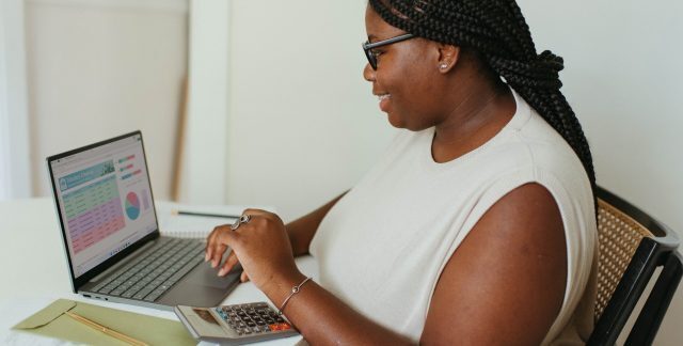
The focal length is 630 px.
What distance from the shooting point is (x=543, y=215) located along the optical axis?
857 millimetres

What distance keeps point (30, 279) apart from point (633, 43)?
4.94 feet

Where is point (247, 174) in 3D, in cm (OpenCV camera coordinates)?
(-32, 1, 215)

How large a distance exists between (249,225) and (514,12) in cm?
59

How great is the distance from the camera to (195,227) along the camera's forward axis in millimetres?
1477

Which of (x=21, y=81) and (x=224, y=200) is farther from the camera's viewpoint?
(x=224, y=200)

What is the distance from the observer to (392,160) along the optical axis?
1305 mm

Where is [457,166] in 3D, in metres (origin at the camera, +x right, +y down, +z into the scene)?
(0.19, -0.01, 1.04)

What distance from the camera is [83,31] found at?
1906 millimetres

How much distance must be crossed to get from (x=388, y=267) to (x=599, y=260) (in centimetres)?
38

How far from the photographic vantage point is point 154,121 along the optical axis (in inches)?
86.4

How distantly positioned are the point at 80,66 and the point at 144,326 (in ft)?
3.97

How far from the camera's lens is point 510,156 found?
94 cm

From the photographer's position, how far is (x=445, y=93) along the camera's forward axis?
104 centimetres

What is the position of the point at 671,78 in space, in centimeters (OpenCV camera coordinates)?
(84, -24, 160)

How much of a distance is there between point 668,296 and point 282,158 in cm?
141

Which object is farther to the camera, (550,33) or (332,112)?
(332,112)

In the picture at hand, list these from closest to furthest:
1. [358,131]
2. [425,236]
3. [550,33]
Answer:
1. [425,236]
2. [550,33]
3. [358,131]

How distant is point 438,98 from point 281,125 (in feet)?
3.60

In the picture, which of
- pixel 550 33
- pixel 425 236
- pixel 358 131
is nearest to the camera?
pixel 425 236

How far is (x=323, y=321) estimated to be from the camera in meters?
0.97

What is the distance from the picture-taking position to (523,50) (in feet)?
3.38

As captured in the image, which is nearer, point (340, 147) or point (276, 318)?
point (276, 318)
